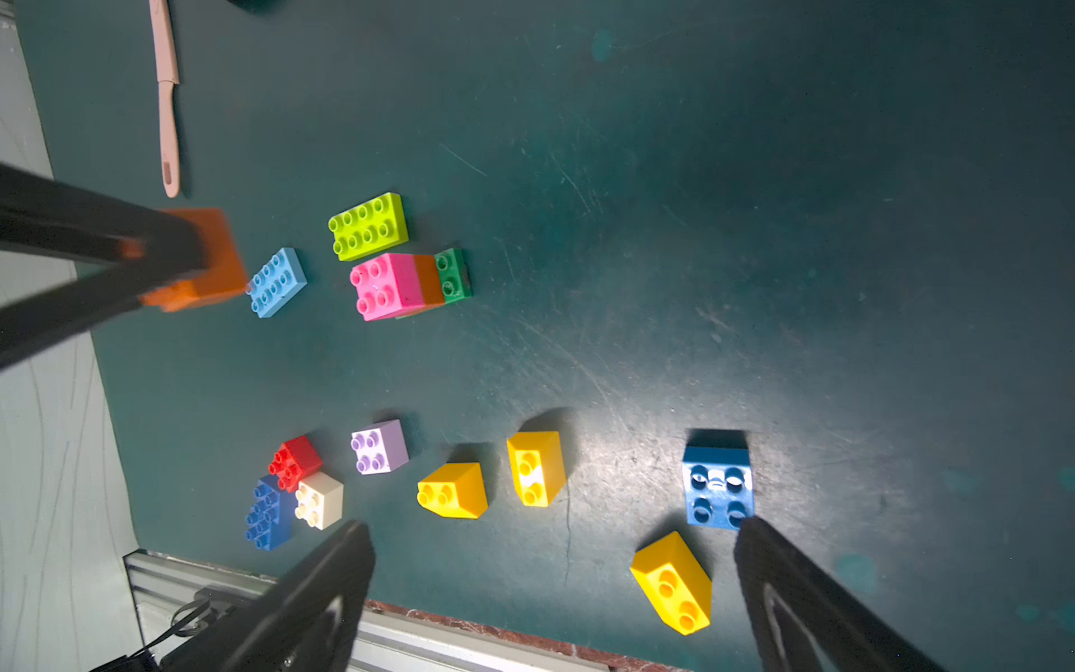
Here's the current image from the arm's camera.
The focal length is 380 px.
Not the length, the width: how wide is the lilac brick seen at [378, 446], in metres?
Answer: 0.037
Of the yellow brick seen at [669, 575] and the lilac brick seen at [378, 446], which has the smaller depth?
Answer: yellow brick
